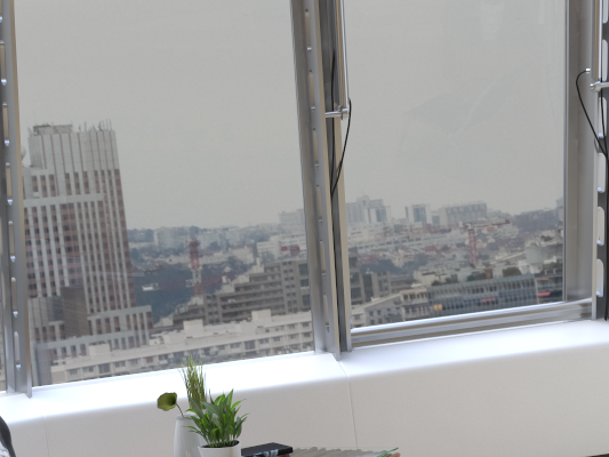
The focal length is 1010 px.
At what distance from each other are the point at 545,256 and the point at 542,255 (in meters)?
0.02

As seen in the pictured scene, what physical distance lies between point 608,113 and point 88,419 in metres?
3.11

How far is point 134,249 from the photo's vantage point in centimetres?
533

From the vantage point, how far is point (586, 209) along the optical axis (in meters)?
5.62

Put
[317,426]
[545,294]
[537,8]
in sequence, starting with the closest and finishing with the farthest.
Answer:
[317,426]
[537,8]
[545,294]

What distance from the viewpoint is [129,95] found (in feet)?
16.9

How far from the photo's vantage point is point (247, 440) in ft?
16.6

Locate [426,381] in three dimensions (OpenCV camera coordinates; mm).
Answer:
(625, 784, 5225)

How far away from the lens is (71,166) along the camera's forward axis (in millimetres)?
5169

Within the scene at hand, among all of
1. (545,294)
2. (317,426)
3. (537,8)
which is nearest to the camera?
(317,426)

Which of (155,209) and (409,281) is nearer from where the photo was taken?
(155,209)

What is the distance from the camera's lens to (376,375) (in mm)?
5187

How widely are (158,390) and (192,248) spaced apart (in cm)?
79

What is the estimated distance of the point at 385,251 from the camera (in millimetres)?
5614

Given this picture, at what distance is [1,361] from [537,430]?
9.32 feet

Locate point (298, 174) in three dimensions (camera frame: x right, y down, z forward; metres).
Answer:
(-0.03, -0.29, 5.42)

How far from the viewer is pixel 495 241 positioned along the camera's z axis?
5723mm

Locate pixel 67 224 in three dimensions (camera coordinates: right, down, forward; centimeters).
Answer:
(-124, -2, 523)

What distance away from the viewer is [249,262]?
18.0 feet

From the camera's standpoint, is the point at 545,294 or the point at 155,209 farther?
the point at 545,294

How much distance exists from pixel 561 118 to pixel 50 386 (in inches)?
123

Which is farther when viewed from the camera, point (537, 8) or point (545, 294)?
point (545, 294)

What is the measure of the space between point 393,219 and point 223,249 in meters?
0.94
